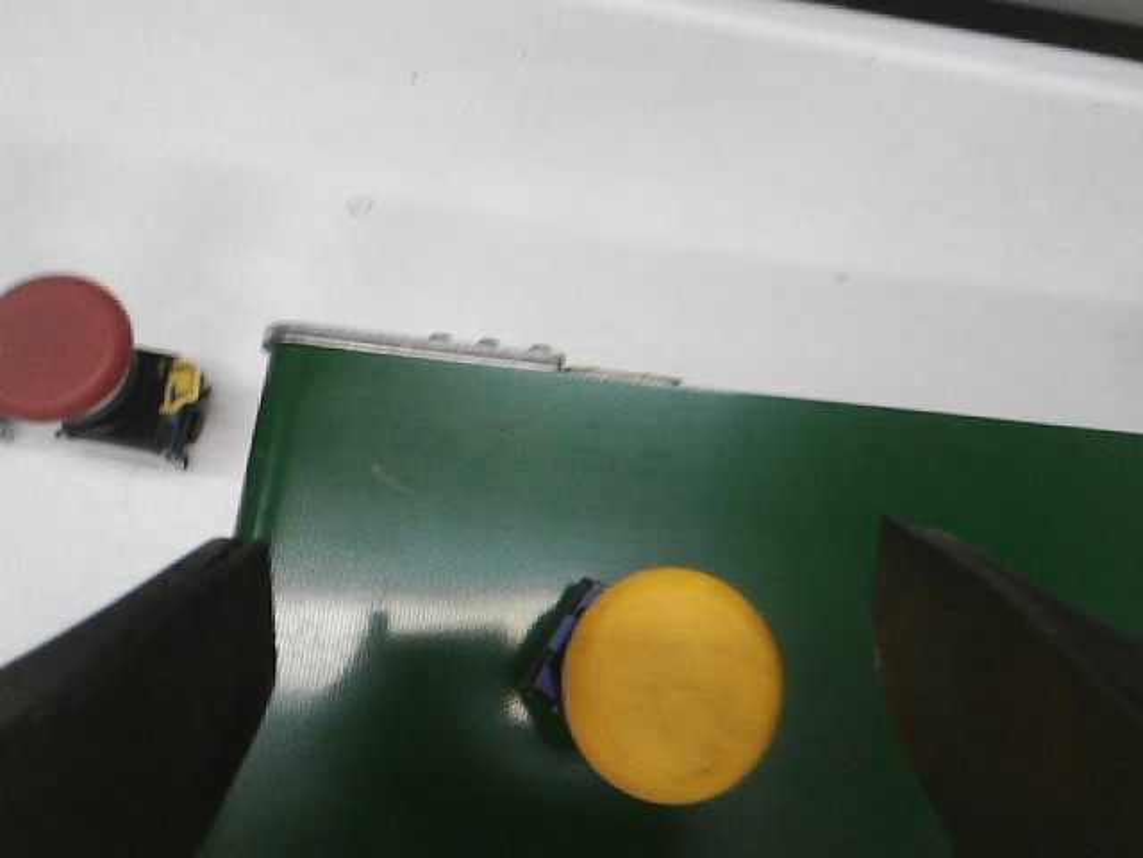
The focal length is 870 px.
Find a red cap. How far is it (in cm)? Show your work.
Position in the image: (65, 329)
Endpoints: (66, 276), (66, 419)
Size in the image = 419 - 276 = 143 px
True size ≈ 3.8 cm
Distance = focal length × true size / size in the image = 870 × 3.8 / 143 = 23.1 cm
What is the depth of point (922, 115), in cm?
35.7
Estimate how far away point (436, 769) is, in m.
0.207
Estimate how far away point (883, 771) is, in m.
0.217
